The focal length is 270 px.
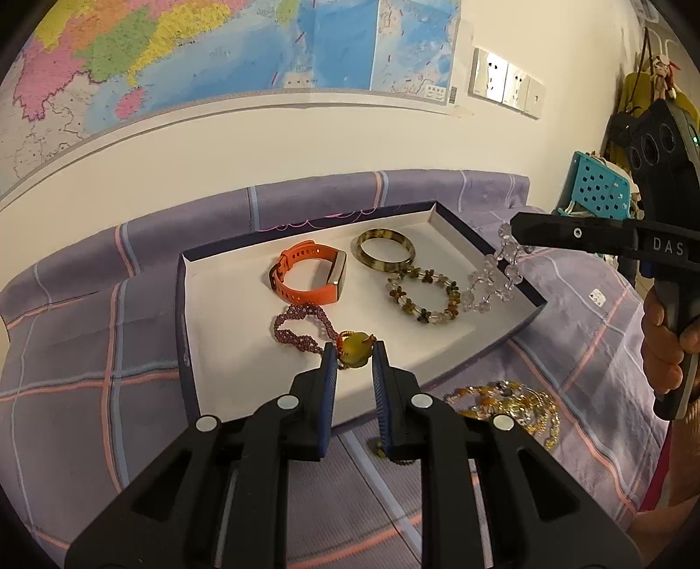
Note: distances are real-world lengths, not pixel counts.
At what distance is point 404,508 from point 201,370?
16.2 centimetres

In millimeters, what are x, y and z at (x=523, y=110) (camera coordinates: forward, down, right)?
(371, -340, 339)

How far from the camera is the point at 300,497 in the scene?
116mm

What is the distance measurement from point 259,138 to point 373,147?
150 millimetres

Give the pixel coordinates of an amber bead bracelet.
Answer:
[425,298]

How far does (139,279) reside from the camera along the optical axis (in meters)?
0.21

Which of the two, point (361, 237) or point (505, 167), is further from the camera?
point (505, 167)

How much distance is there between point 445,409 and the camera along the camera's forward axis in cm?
7.2

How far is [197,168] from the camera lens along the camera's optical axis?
242mm

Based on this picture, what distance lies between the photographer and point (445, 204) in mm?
415

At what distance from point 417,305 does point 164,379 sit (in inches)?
8.54

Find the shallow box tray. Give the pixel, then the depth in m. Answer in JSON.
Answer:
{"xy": [228, 307], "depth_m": 0.206}

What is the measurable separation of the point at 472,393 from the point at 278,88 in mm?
339

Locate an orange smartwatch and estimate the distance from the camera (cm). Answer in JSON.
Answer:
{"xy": [311, 276], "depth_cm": 24.1}

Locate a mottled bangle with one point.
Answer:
(385, 250)

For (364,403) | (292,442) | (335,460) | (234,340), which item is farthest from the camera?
(234,340)

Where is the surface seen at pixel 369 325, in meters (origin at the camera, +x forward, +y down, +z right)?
(0.211, 0.034, 0.014)

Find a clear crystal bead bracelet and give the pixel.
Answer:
(492, 280)

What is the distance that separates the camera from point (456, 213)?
1.175 ft

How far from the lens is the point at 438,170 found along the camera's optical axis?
0.39 metres

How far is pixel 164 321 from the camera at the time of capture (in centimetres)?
18.9

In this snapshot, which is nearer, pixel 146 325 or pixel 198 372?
pixel 198 372

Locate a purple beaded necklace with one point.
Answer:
(302, 326)
